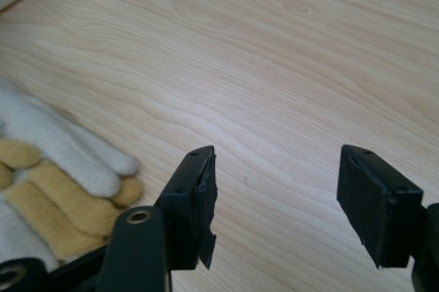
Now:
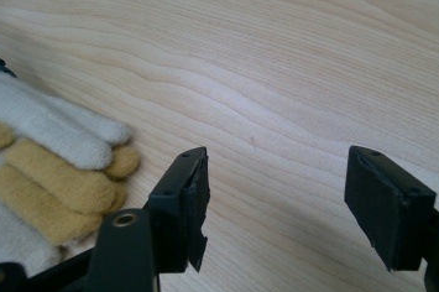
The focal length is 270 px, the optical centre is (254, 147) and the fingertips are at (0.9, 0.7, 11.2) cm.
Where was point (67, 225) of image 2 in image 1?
[74, 243]
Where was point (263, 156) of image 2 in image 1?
[253, 195]
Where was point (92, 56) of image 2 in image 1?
[108, 92]
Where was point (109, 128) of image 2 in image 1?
[120, 160]
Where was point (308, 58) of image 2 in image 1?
[294, 116]
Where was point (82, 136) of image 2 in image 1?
[97, 167]
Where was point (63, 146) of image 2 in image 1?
[81, 173]
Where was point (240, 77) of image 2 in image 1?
[238, 125]
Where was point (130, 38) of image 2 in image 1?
[144, 80]
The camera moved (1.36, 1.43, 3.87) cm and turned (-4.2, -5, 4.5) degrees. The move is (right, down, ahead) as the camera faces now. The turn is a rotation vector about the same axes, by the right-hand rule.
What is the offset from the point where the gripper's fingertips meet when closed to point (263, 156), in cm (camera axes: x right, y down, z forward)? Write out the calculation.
In image 1: (253, 195)
Lens distortion: small
With the camera's turn undone = (253, 195) rotated by (4.2, 5, -4.5) degrees = (279, 174)
Parallax in y = 174 - 156 = 18 px
Pixels from centre = 174 - 147 = 27 px
Depth = (focal length × move down - pixels from centre × move ahead) / parallax = (270 × 1.43 - 27 × 3.87) / 18 = (386.1 - 104.49) / 18 = 281.61 / 18 = 15.6 cm
Right of the camera = (x - centre x) × depth / focal length = (263 - 254) × 15.6 / 270 = 0.5 cm
Down from the camera = (y - centre y) × depth / focal length = (156 - 147) × 15.6 / 270 = 0.5 cm
Offset = (right, down, depth) - fingertips = (0.5, 0.5, 15.6) - (0.9, 0.7, 11.2) = (-0.4, -0.2, 4.4) cm
Between the fingers? no
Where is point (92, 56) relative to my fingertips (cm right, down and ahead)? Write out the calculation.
In image 1: (108, 92)
Lens distortion: small
With the camera's turn undone = (108, 92) rotated by (4.2, 5, -4.5) degrees = (131, 84)
Parallax in x = 131 - 92 = 39 px
Pixels from centre = 131 - 254 = -123 px
Depth = (focal length × move right - pixels from centre × move ahead) / parallax = (270 × 1.36 - (-123) × 3.87) / 39 = (367.2 - (-476.01)) / 39 = 843.21 / 39 = 21.6 cm
Right of the camera = (x - centre x) × depth / focal length = (92 - 254) × 21.6 / 270 = -13.0 cm
Down from the camera = (y - centre y) × depth / focal length = (56 - 147) × 21.6 / 270 = -7.3 cm
Offset = (right, down, depth) - fingertips = (-13.0, -7.3, 21.6) - (0.9, 0.7, 11.2) = (-13.9, -8.0, 10.4) cm
Between the fingers? no
